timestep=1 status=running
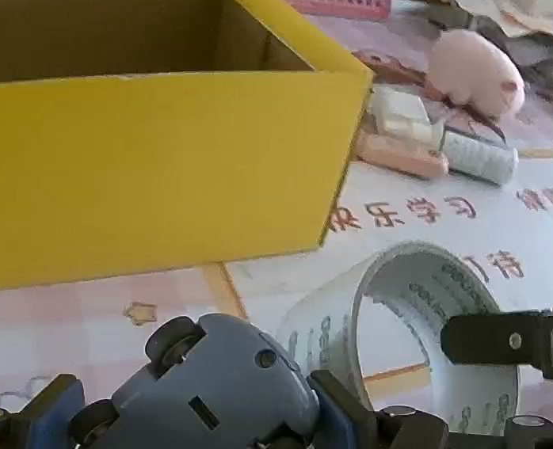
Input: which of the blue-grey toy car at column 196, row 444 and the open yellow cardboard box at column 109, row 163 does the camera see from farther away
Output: the open yellow cardboard box
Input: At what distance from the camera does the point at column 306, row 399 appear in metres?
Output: 0.121 m
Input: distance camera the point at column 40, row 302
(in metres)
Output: 0.280 m
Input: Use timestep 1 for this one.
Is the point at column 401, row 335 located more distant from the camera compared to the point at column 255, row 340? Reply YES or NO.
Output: YES
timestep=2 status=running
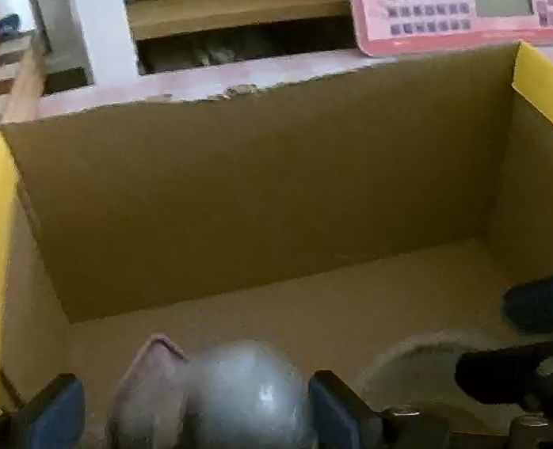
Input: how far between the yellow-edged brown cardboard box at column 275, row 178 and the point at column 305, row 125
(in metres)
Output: 0.028 m
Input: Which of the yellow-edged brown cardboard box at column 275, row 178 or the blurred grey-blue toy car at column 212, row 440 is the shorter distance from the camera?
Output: the blurred grey-blue toy car
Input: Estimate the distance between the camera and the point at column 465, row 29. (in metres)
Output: 0.511 m
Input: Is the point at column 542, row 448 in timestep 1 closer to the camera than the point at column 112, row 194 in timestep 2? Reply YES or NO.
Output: YES
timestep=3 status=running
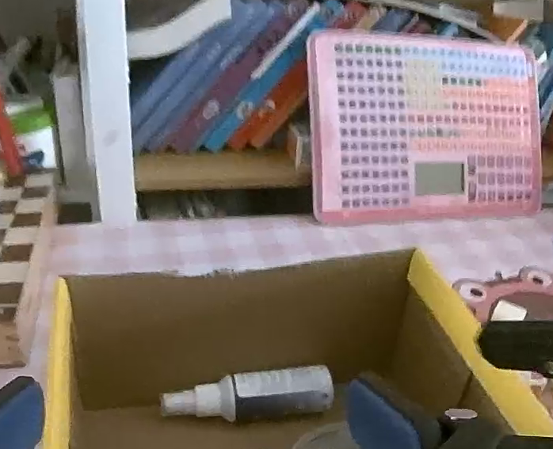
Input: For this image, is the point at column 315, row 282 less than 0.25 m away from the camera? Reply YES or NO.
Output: NO
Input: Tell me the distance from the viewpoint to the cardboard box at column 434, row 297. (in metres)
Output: 0.366 m
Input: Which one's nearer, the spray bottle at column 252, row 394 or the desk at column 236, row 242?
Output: the spray bottle
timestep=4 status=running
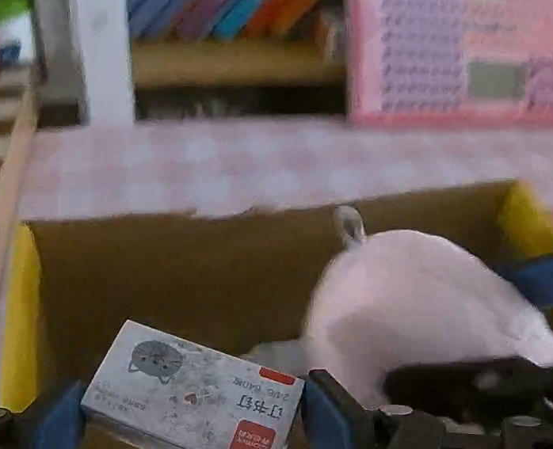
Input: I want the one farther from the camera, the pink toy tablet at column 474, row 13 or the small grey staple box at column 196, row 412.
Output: the pink toy tablet
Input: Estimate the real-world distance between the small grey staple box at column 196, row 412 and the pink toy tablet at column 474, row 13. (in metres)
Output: 0.508 m
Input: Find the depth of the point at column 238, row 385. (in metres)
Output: 0.145 m
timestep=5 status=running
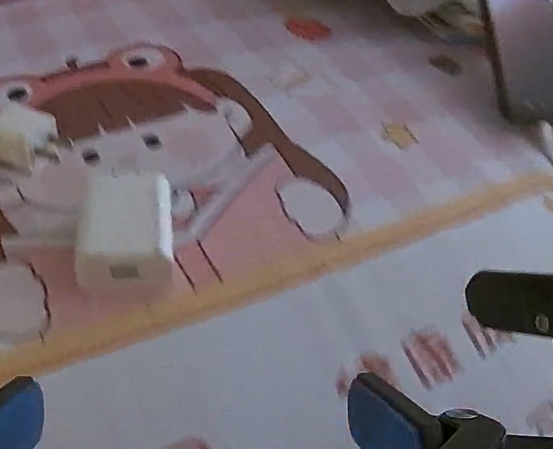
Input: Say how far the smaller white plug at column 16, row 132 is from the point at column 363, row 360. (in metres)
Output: 0.208 m
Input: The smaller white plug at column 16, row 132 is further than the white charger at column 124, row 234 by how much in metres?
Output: 0.039 m
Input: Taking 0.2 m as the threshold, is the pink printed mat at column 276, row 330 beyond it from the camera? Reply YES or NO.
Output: YES
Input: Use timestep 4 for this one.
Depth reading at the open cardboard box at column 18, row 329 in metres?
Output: 0.187 m
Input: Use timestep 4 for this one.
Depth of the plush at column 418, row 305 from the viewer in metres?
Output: 0.186 m
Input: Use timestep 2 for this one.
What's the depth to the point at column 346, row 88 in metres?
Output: 0.238 m
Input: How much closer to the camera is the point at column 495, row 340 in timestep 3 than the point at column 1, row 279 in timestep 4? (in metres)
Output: 0.165 m
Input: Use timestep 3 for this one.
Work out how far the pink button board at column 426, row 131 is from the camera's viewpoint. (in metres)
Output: 0.672 m
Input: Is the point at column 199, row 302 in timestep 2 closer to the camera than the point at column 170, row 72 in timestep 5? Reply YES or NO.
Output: YES
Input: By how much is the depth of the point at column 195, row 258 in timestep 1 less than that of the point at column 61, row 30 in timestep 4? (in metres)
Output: 0.195 m
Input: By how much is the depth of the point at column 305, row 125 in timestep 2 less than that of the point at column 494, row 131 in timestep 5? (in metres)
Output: 0.155 m
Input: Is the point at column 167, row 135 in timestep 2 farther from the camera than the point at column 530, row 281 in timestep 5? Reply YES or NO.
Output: YES
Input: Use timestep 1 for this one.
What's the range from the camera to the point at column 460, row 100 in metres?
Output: 0.581 m
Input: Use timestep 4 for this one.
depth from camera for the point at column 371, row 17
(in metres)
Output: 0.504 m
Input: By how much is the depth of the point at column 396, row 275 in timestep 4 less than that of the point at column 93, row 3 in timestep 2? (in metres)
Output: 0.258 m
